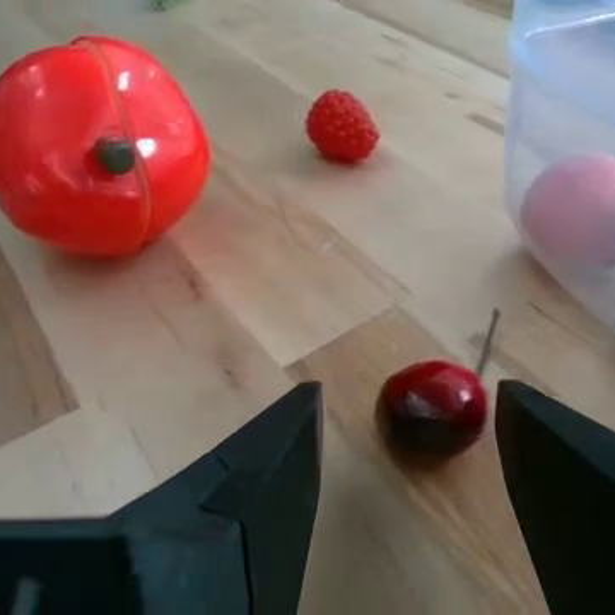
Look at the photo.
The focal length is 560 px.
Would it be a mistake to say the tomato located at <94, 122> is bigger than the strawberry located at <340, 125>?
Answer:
no
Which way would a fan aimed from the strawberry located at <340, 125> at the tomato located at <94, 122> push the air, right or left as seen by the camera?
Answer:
left
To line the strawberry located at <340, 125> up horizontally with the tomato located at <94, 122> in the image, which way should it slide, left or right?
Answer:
left
